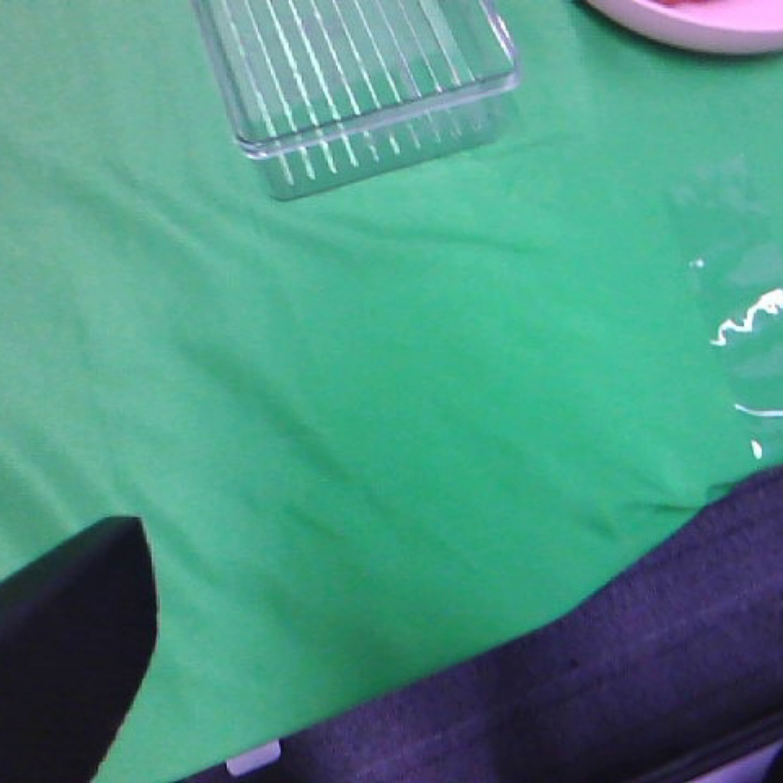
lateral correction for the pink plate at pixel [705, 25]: right
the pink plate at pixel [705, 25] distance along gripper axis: 33.4 centimetres
